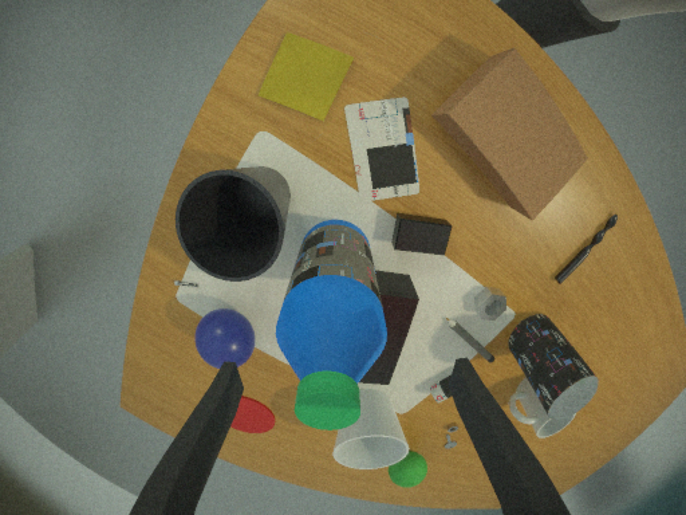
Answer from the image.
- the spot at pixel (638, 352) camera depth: 37.4 centimeters
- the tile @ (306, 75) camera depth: 21.6 centimeters
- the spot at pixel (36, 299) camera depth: 108.1 centimeters
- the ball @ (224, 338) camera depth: 26.2 centimeters
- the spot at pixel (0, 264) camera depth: 74.4 centimeters
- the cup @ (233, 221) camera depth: 24.4 centimeters
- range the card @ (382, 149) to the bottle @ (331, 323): 16.2 centimeters
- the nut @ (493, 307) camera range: 30.6 centimeters
